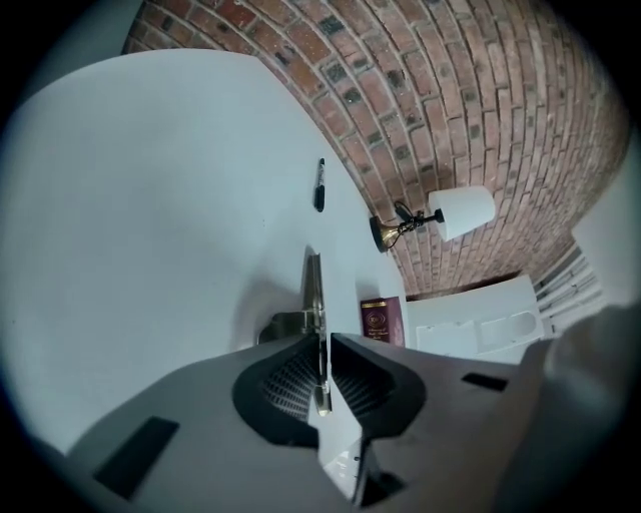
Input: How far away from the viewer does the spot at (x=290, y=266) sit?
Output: ~13.9cm.
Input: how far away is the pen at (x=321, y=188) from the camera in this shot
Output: ~21.0cm.
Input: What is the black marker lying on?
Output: The white tabletop.
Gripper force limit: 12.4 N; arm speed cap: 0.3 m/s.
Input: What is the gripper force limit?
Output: 12.4 N
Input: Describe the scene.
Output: A gripper reaches over a white table, with a metal object between its jaws. A black marker and a dark red box-like or book-like item lie nearby, along with a small lamp with a white shade. A brick wall runs behind them.
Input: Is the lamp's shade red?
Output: No, the lamp's shade is white.
